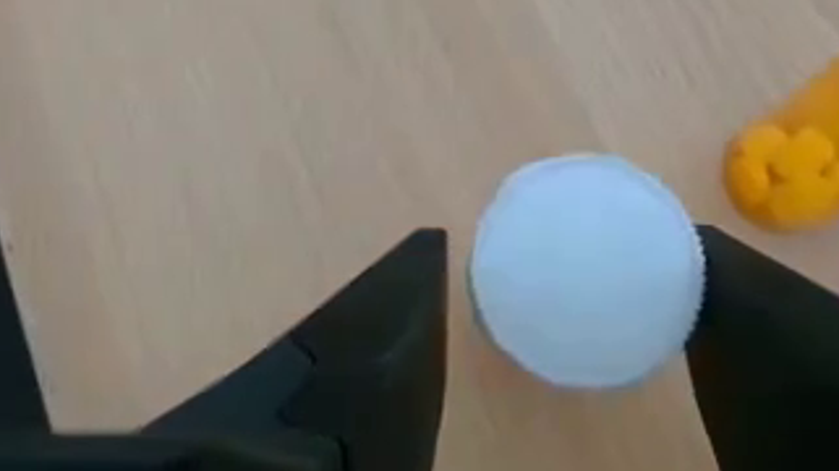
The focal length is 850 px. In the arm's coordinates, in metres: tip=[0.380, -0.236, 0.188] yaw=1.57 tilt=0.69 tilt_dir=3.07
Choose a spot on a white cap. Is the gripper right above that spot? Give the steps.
White cap: pixel (589, 244)
Going straight down, the gripper lands at: (561, 256)
Error right in the image ~ 0.000 m
Error up in the image ~ -0.002 m
Image right, in the arm's axes = (cos(yaw), sin(yaw)) = (cos(1.57), sin(1.57)) = (0.001, 1.000)
Image up, in the arm's axes = (-sin(yaw), cos(yaw)) = (-1.000, 0.001)
Move = error right * image right + error up * image up = 0.000 * (0.001, 1.000) + (-0.002) * (-1.000, 0.001) = (0.002, 0.000) m
New position = tip + move = (0.380, -0.236) + (0.002, 0.000) = (0.382, -0.236) m
Distance to move = sqrt(0.002**2 + 0.000**2) = 0.002 m
Lined up (within 0.02 m)? 0.002 < 0.02, so yes
